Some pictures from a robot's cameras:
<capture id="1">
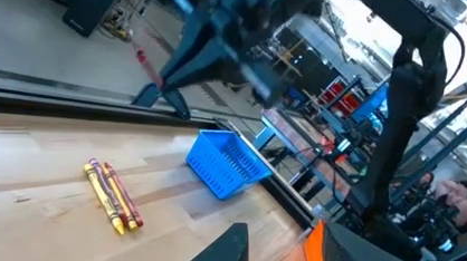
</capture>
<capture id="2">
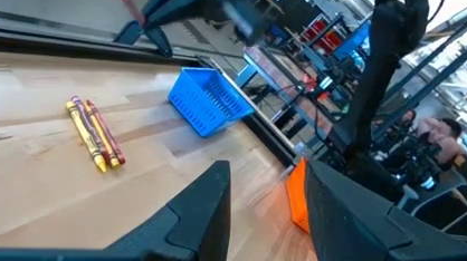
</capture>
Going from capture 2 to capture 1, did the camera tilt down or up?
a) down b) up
b
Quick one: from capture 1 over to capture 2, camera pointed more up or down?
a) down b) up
a
